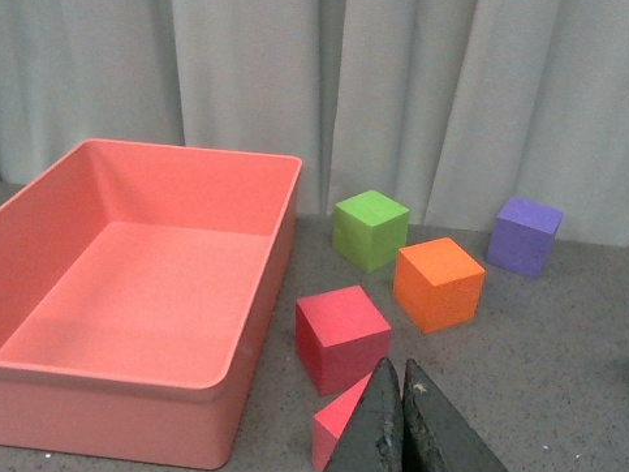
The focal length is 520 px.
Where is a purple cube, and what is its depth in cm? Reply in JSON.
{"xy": [526, 228], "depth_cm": 55.5}
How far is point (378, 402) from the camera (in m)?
0.08
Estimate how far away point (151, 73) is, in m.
0.60
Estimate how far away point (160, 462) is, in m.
0.36
